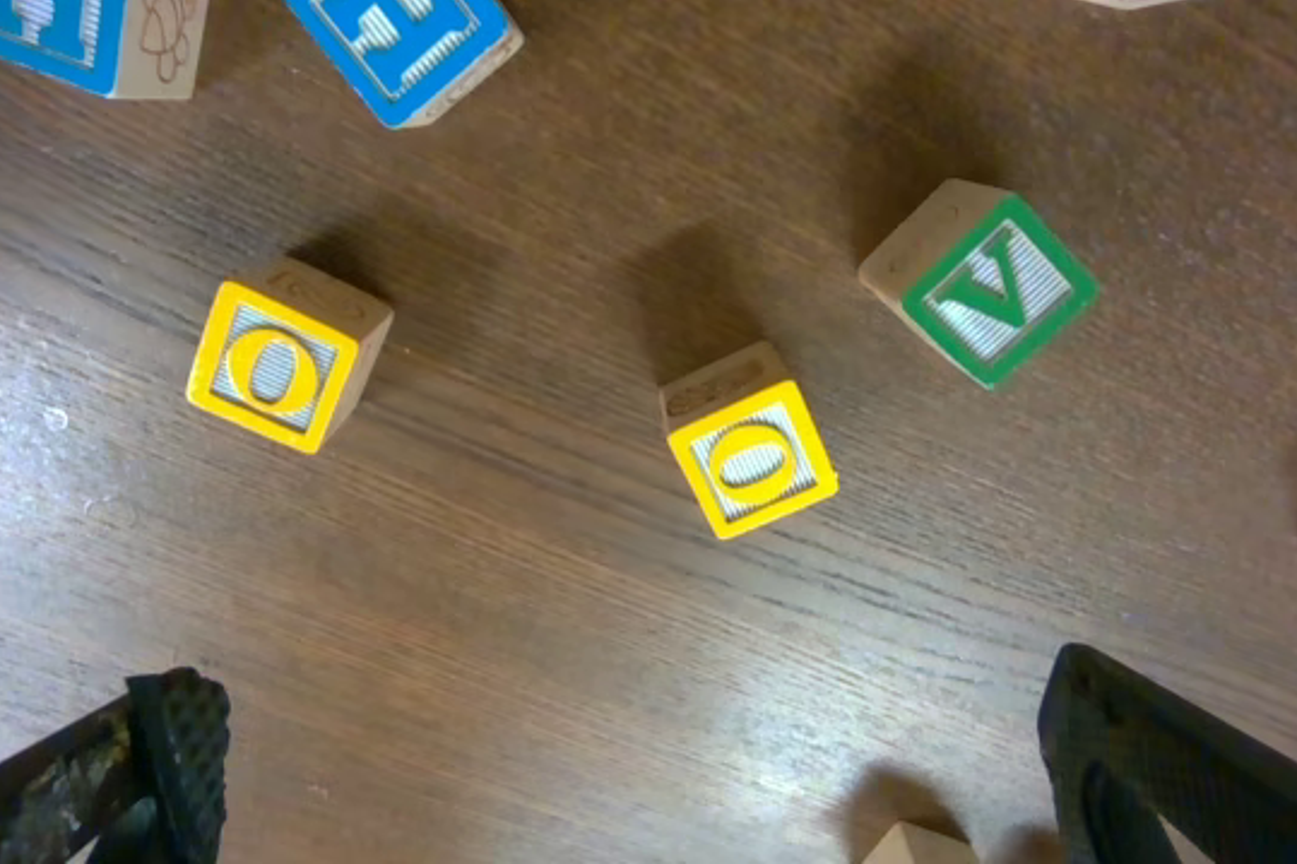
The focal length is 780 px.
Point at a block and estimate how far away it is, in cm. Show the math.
Position in the image: (975, 273)
Endpoints: (914, 214), (1044, 344)
Size in the image = sqrt((1044 - 914)**2 + (344 - 214)**2) = 184 px
Physical size ~ 4.0 cm
Depth = focal length * physical size / size in the image = 780 * 4.0 / 184 = 17.0 cm
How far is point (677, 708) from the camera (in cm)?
23.9
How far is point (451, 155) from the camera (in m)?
0.178
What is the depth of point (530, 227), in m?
0.184
